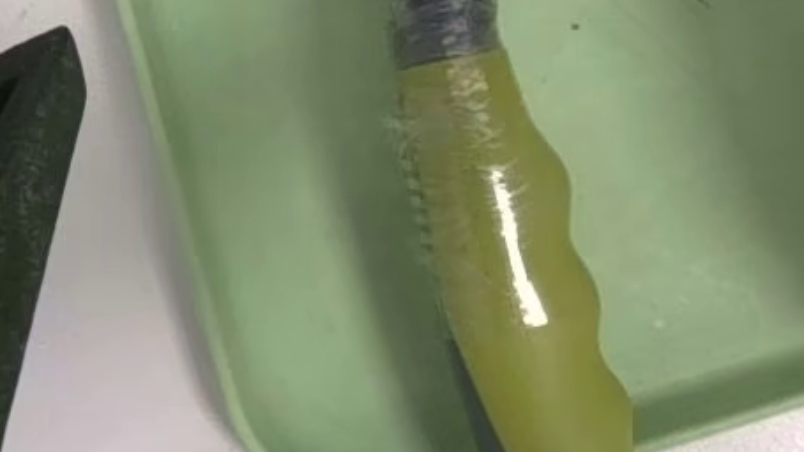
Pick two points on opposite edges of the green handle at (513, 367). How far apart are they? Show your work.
Real size ≈ 2.4 cm
Endpoints: (466, 380), (597, 344)
Size in pixels = sqrt((597 - 466)^2 + (380 - 344)^2) = 136 px
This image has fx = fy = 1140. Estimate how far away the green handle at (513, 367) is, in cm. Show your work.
Depth = focal length * real size / size in pixels = 1140 * 2.4 / 136 = 20.1 cm
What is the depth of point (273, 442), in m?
0.232
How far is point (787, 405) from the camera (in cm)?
23.8
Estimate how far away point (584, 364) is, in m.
0.201
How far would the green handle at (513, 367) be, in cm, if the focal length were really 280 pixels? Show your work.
Depth = focal length * real size / size in pixels = 280 * 2.4 / 136 = 4.9 cm
